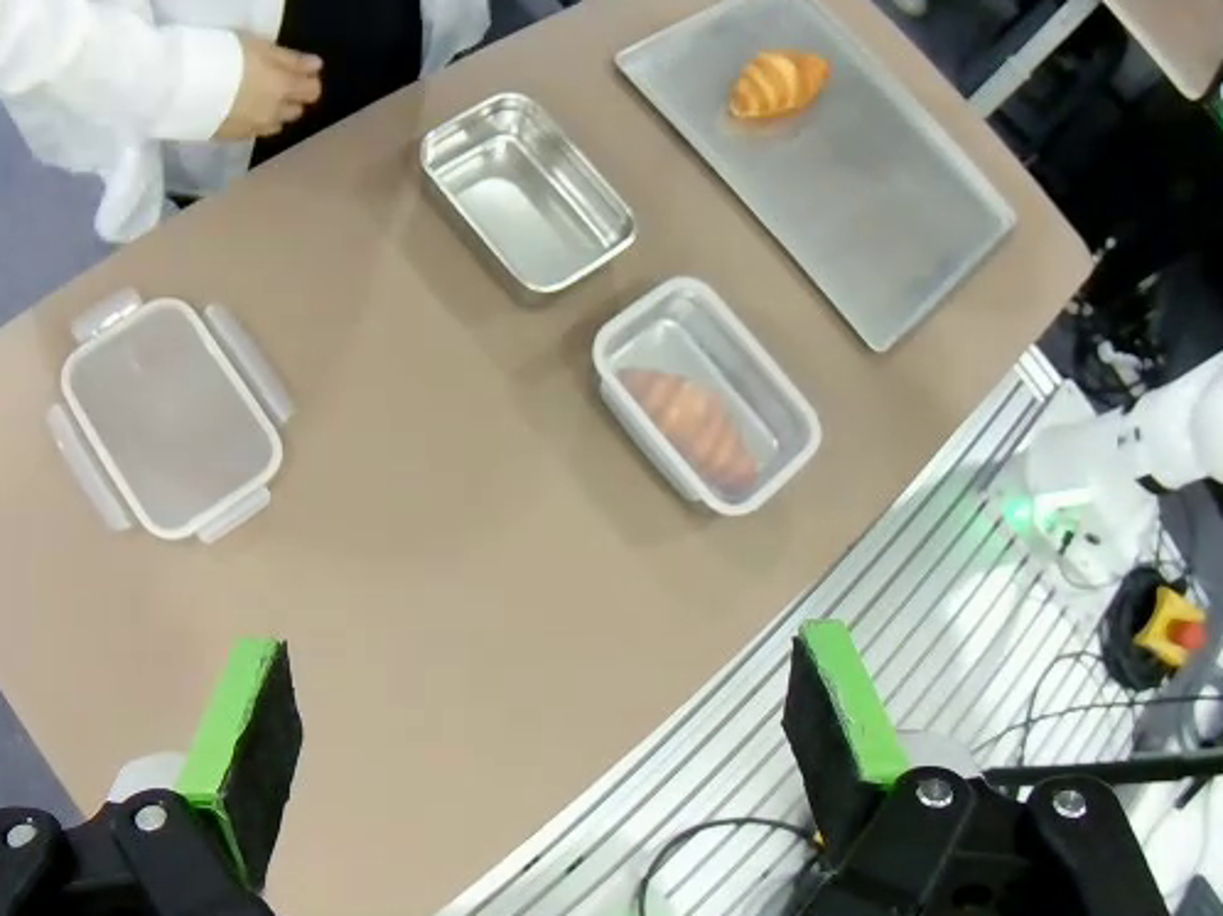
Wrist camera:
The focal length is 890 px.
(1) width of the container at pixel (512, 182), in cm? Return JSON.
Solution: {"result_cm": 18.8}
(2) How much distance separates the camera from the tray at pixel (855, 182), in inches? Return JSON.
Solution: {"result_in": 35.4}
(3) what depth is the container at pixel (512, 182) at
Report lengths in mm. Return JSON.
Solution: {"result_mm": 811}
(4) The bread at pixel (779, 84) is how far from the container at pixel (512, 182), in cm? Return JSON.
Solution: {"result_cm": 31.0}
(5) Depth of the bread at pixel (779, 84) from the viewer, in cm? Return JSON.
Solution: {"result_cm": 86.7}
